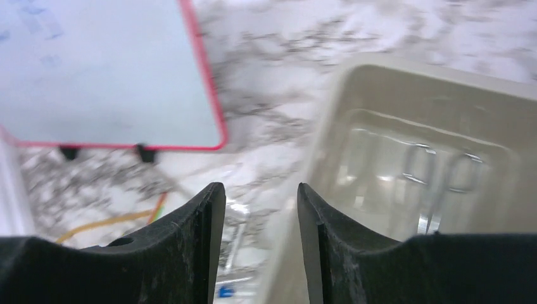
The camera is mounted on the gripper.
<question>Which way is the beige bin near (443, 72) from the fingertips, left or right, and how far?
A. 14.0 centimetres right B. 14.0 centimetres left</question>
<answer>A.</answer>
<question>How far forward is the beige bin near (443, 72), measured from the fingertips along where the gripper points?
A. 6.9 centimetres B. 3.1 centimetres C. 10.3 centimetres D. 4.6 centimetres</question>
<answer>C.</answer>
